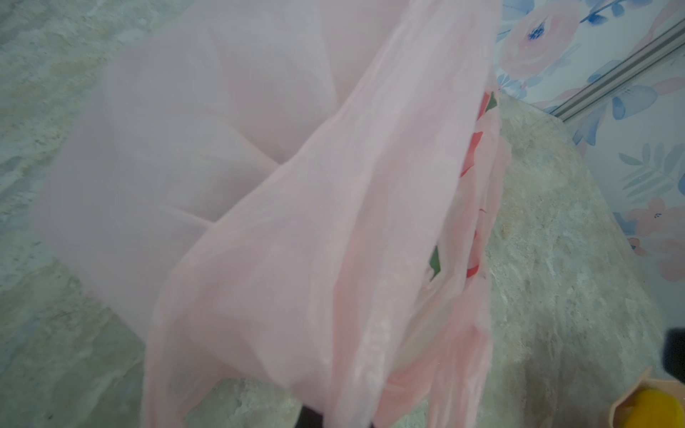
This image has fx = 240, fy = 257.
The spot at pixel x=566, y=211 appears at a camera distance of 0.40 m.
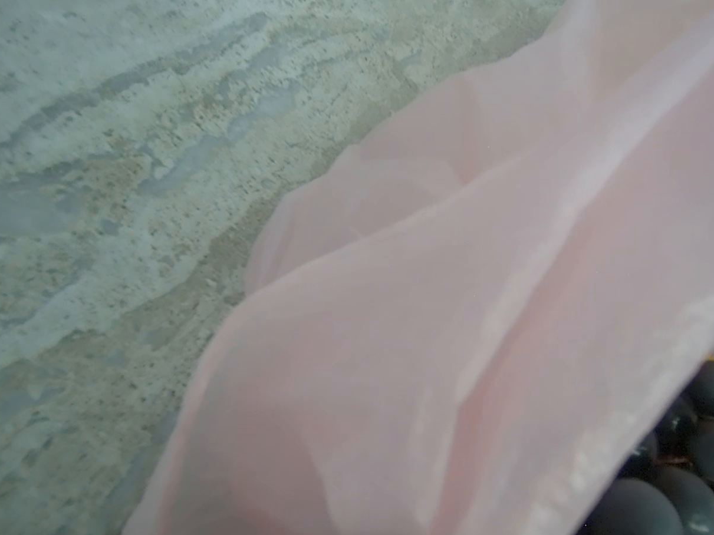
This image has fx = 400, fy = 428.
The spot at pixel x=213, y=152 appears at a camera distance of 0.14 m.
